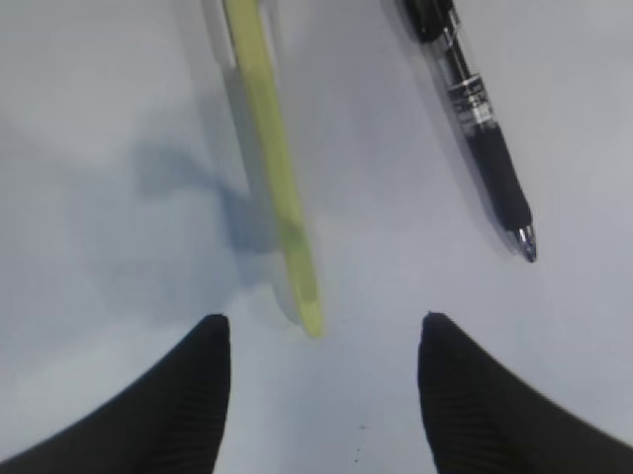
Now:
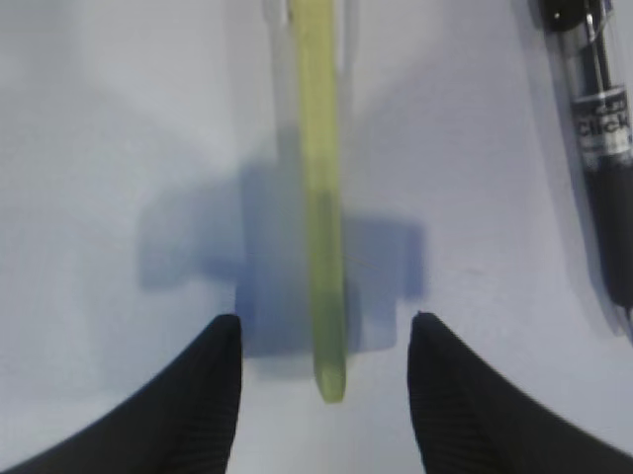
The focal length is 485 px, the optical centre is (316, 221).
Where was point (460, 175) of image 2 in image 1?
[379, 155]
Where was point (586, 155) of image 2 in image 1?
[464, 126]
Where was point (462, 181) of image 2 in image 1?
[381, 159]
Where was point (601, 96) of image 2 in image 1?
[465, 83]
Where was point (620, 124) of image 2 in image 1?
[481, 101]
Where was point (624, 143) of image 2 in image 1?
[487, 113]
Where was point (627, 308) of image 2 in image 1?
[515, 232]
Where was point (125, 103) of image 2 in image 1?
[120, 142]
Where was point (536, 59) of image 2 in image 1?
[416, 64]
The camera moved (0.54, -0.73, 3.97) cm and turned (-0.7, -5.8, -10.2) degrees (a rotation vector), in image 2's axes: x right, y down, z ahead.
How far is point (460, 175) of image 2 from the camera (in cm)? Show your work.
Match in image 1: (379, 155)
Lens distortion: small
With the camera's turn undone = (379, 155) rotated by (0.7, 5.8, 10.2) degrees = (441, 165)
Shift in x = 441 − 460 = -19 px
Pixels from centre = 441 − 316 = 125 px
Depth = (focal length × move right − pixels from centre × move ahead) ÷ shift = (485 × 0.54 − 125 × 3.97) ÷ (-19) = (261.9 − 496.25) ÷ (-19) = -234.35 ÷ (-19) = 12.3 cm
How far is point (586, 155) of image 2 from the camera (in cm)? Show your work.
Match in image 1: (464, 126)
Lens distortion: small
With the camera's turn undone = (464, 126) rotated by (0.7, 5.8, 10.2) degrees = (536, 149)
Shift in x = 536 − 586 = -50 px
Pixels from centre = 536 − 316 = 220 px
Depth = (focal length × move right − pixels from centre × move ahead) ÷ shift = (485 × 0.54 − 220 × 3.97) ÷ (-50) = (261.9 − 873.4) ÷ (-50) = -611.5 ÷ (-50) = 12.2 cm
